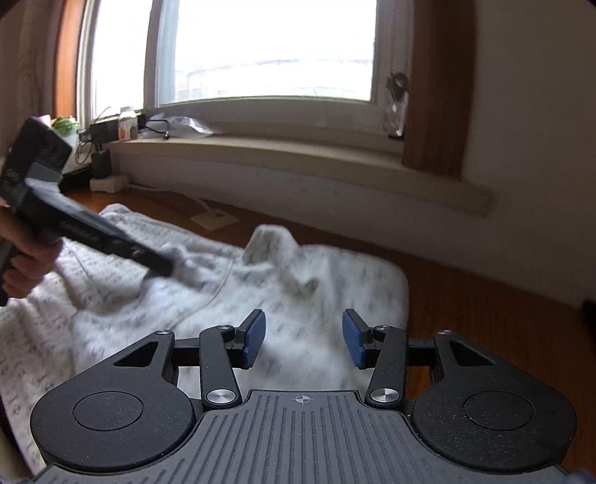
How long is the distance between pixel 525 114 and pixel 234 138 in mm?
464

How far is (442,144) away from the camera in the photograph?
0.945 feet

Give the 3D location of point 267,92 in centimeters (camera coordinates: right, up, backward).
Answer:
(-7.4, 32.1, -50.9)

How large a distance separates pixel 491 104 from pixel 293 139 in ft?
1.11

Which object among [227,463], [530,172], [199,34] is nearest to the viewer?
[227,463]

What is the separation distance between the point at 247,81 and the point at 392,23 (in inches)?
12.86

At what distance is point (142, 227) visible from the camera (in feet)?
1.18

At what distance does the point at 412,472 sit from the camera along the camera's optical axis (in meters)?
0.03

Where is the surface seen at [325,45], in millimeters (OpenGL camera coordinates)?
(41, 378, -419)

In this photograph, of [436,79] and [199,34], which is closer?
[436,79]

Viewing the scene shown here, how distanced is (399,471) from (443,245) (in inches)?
13.96

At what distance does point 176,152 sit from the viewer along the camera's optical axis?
0.47m

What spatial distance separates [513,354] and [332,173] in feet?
0.97

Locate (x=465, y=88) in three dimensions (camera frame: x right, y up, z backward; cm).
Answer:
(18.7, 18.7, -24.5)

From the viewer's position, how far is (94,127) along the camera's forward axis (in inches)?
23.17

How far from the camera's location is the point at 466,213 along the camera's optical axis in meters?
0.31

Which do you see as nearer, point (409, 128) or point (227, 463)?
point (227, 463)

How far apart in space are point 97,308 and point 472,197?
0.40 metres

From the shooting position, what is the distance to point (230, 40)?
1.613ft

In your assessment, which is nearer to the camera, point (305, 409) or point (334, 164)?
point (305, 409)

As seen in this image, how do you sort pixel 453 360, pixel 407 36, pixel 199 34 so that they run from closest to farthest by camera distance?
1. pixel 453 360
2. pixel 407 36
3. pixel 199 34

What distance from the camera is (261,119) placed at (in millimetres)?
506

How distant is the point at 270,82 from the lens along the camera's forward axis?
1.626ft
